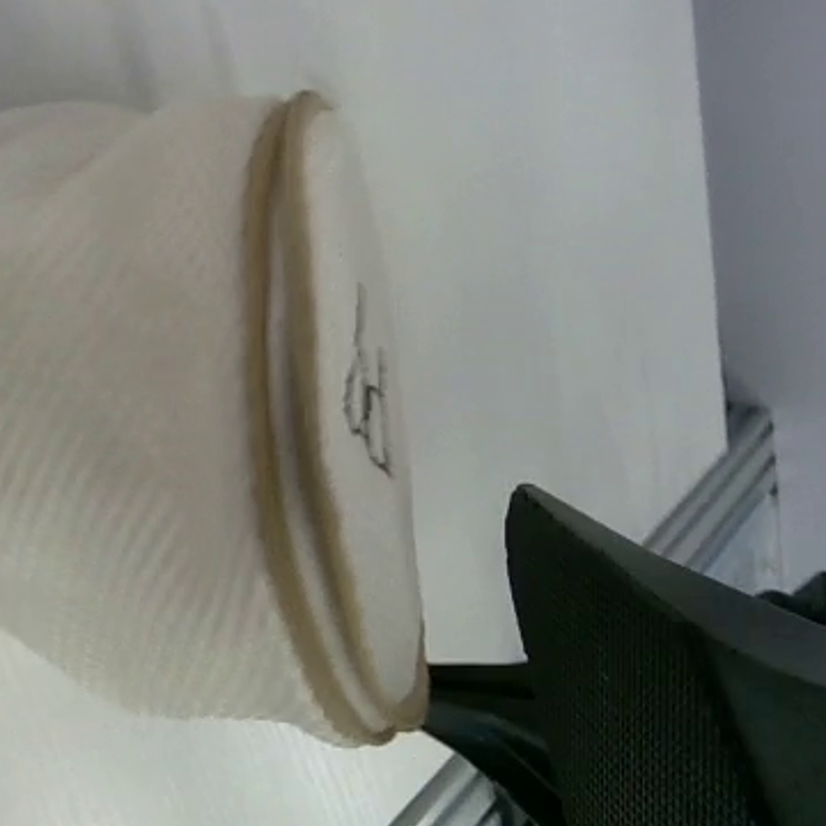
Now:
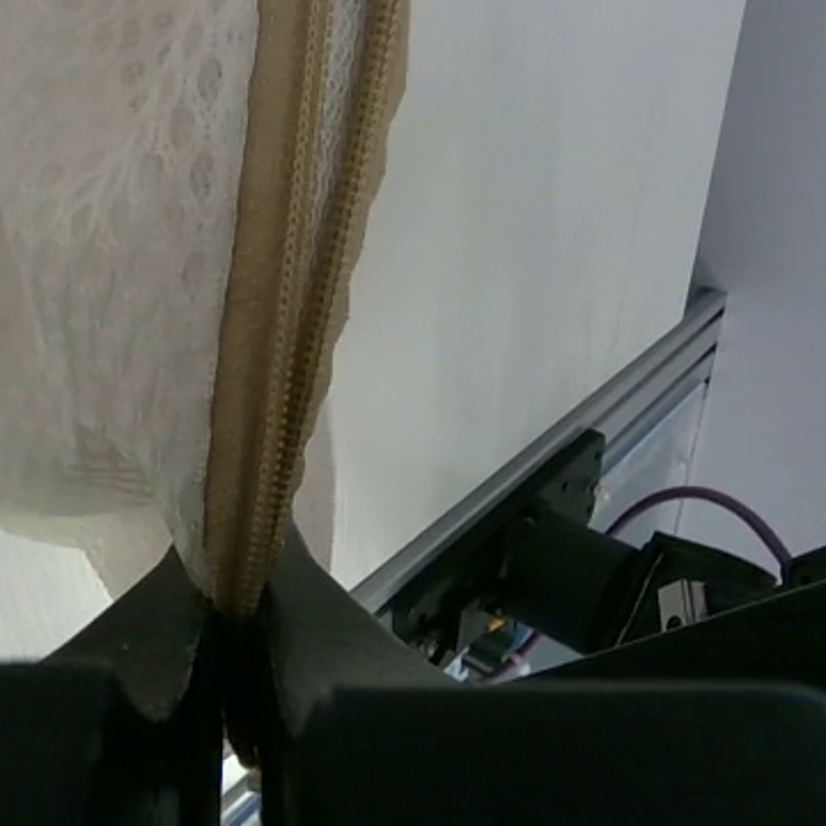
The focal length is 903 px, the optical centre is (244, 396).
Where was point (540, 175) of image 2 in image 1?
[540, 392]
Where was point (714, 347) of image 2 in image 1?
[773, 459]
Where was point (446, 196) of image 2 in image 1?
[457, 439]
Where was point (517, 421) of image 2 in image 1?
hidden
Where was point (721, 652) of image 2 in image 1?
moved
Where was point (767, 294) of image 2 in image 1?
[808, 407]
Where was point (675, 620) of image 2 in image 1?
hidden
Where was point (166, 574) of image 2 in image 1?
on the gripper
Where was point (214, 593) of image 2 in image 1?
on the gripper
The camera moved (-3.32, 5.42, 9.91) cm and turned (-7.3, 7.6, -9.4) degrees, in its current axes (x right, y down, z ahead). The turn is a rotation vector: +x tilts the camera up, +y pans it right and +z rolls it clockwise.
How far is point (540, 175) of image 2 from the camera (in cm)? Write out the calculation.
Match in image 1: (540, 392)
Lens distortion: small
Corrected for the turn = (540, 392) rotated by (7.3, -7.6, 9.4) degrees = (420, 316)
Shift in y = 316 − 175 = 141 px
Pixels from centre = 316 − 396 = -80 px
Depth = (focal length × move down − pixels from centre × move ahead) / shift = (903 × 5.42 − (-80) × 9.91) / 141 = (4894.26 − (-792.8)) / 141 = 5687.06 / 141 = 40.3 cm
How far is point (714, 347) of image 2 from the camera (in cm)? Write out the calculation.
Match in image 1: (773, 459)
Lens distortion: small
Corrected for the turn = (773, 459) rotated by (7.3, -7.6, 9.4) degrees = (614, 414)
Shift in x = 614 − 714 = -100 px
Pixels from centre = 614 − 244 = 370 px
Depth = (focal length × move right − pixels from centre × move ahead) / shift = (903 × (-3.32) − 370 × 9.91) / (-100) = (-2997.96 − 3666.7) / (-100) = -6664.66 / (-100) = 66.6 cm
